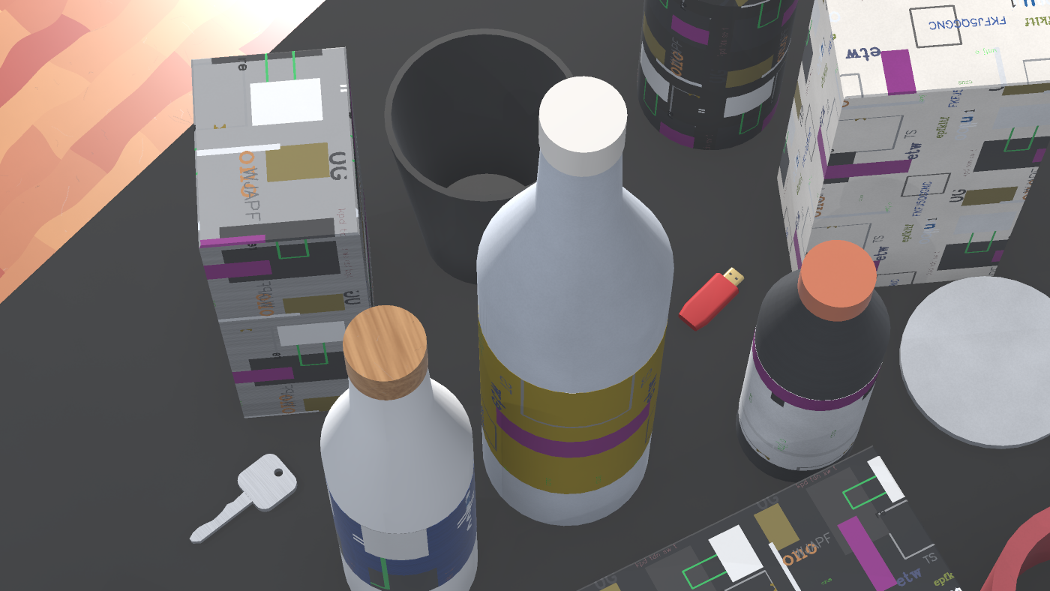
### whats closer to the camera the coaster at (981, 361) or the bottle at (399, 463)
The bottle.

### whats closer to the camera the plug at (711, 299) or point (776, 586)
Point (776, 586).

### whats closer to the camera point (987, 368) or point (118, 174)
Point (987, 368).

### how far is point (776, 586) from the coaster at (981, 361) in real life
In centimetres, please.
19.6 centimetres.

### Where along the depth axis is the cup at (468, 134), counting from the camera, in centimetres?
109.4 centimetres.

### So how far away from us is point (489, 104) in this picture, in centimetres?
107.7 centimetres.

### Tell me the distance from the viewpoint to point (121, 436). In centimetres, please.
106.7 centimetres.

